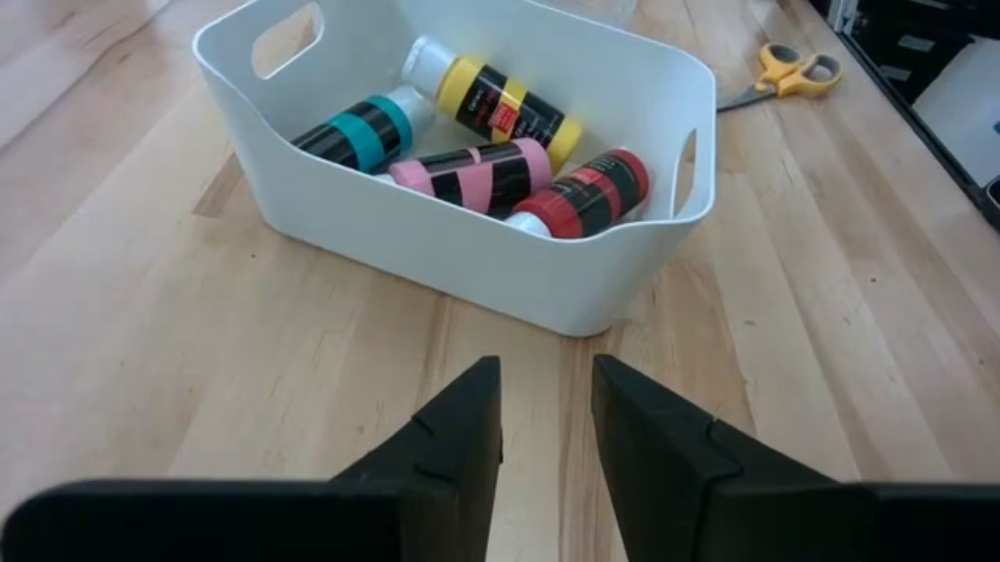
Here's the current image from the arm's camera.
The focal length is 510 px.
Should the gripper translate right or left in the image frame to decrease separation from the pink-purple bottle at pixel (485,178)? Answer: Left
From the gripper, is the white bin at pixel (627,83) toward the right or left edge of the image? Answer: Right
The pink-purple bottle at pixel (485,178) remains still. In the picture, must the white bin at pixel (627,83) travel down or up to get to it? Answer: Down
